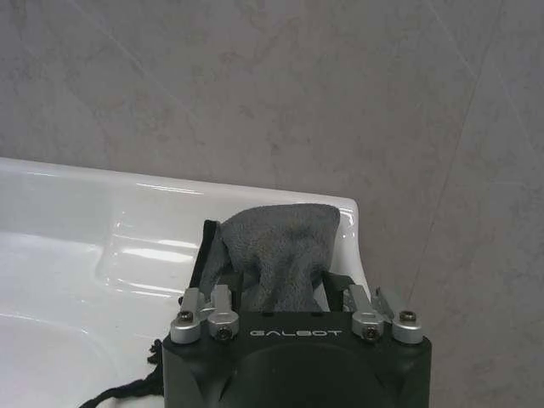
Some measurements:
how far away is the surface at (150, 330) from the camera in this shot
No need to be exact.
0.23 m
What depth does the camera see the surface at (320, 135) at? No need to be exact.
0.29 m
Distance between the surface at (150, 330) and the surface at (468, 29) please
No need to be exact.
0.33 m
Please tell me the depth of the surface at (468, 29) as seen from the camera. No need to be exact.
0.25 m
